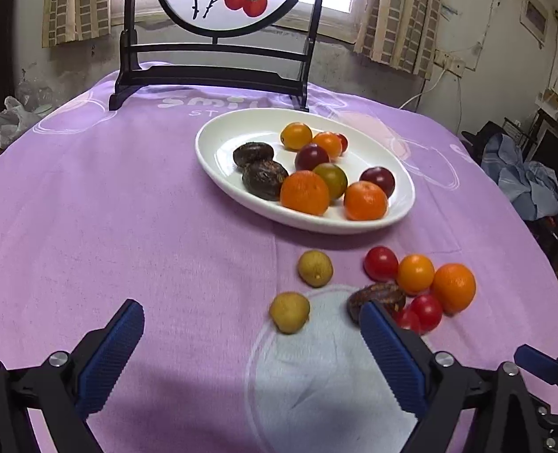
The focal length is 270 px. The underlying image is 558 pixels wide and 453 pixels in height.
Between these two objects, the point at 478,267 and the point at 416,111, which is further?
the point at 416,111

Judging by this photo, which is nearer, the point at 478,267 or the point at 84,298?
the point at 84,298

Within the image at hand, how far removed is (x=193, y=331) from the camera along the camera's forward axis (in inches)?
6.34

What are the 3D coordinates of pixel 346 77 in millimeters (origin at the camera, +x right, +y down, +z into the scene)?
(303, -632, 1013)

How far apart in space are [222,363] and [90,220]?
17.0 cm

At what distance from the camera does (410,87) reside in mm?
1009

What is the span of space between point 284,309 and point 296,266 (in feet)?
0.184

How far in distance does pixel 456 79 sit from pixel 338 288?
1.342 metres

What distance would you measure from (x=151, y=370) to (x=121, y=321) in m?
0.073

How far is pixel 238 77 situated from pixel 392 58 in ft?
2.196

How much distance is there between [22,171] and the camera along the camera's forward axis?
220 millimetres

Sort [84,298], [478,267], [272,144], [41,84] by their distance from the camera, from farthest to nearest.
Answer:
[41,84]
[272,144]
[478,267]
[84,298]

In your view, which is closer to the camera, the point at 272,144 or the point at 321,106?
the point at 272,144

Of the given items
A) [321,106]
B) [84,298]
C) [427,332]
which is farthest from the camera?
[321,106]

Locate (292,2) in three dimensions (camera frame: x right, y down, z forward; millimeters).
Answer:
(31, -349, 318)

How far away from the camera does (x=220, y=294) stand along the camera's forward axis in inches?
7.31

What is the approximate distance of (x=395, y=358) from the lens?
82 mm

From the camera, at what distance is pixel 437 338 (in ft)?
0.616

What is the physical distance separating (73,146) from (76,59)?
104.4 centimetres

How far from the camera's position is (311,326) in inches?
7.15

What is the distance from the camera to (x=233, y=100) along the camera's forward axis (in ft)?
1.484

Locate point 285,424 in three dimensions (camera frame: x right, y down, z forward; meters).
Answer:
(0.007, 0.115, 0.129)

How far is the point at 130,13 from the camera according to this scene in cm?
32.6
